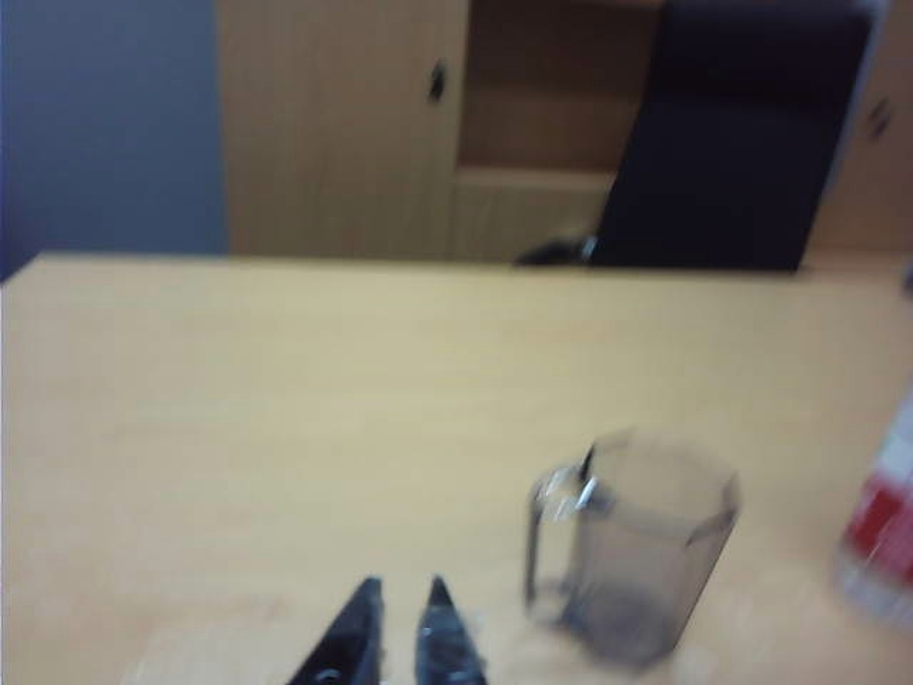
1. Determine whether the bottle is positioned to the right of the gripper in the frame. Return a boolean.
true
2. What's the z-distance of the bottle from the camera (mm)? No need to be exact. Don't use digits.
four hundred six millimetres
